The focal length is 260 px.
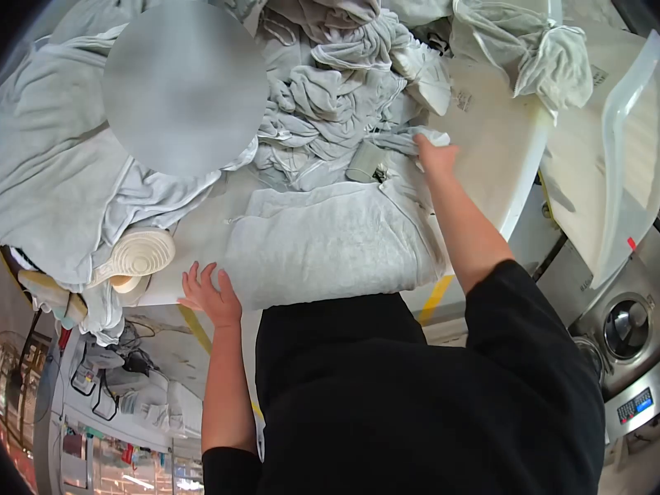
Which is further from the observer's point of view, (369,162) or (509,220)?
(369,162)

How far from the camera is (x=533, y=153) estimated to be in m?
0.335

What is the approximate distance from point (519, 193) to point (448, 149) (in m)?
0.193

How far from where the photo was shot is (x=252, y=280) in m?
0.468

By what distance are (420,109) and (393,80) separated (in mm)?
188

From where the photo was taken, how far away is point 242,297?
1.550 ft

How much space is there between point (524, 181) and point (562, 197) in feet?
3.169

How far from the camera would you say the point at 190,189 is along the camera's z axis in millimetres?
392

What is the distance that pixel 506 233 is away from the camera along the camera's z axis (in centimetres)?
45.7

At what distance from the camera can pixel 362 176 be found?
26.84 inches

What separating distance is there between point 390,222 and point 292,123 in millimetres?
300

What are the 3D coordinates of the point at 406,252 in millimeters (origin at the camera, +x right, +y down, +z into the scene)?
(153, 10, 494)

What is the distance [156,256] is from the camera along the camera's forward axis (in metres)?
0.413

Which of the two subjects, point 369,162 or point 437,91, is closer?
point 437,91

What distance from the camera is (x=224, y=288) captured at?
1.513ft

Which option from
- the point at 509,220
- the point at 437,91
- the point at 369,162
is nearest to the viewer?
the point at 509,220

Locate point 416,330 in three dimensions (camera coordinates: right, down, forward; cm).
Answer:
(18.9, 18.3, 51.6)

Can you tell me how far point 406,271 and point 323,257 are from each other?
0.165m

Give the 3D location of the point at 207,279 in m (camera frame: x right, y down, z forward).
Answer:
(-0.247, 0.061, 0.468)

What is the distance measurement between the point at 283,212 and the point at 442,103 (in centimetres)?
46.9

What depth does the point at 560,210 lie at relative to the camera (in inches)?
38.98

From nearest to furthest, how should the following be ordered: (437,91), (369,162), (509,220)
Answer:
(509,220) < (437,91) < (369,162)
